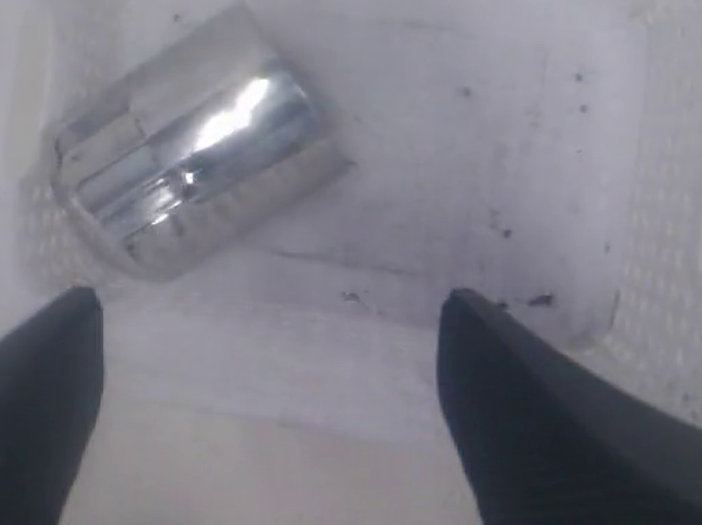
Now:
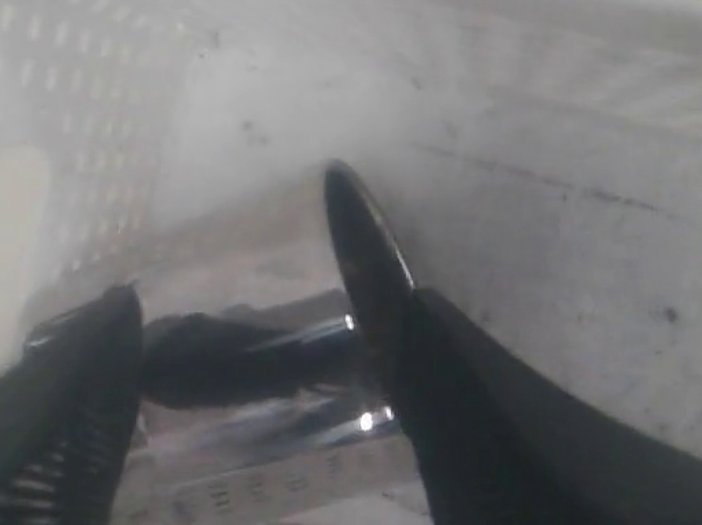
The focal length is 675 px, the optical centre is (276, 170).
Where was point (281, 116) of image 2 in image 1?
[200, 7]
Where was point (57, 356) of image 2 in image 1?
on the gripper
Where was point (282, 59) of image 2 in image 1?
out of view
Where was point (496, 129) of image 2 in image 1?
out of view
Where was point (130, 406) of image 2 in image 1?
on the gripper
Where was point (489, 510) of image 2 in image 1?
on the gripper
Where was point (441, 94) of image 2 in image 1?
out of view
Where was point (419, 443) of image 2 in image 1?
on the gripper
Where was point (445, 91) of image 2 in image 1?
out of view
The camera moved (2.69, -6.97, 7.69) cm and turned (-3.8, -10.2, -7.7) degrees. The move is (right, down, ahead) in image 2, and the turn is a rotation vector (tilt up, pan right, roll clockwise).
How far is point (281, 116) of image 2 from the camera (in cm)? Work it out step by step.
In image 1: (200, 7)
Lens distortion: small
With the camera's turn undone = (200, 7) rotated by (3.8, 10.2, 7.7) degrees = (346, -42)
Disparity in y = -42 - 116 = -158 px
Pixels from centre = -42 - 170 = -212 px
Depth = (focal length × move down - pixels from centre × move ahead) / disparity = (675 × (-6.97) - (-212) × 7.69) / (-158) = (-4704.75 - (-1630.28)) / (-158) = -3074.47 / (-158) = 19.5 cm
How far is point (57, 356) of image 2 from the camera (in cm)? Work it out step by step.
In image 1: it moves with the camera, so can't triangulate
Depth by eye ≈ 8.8 cm
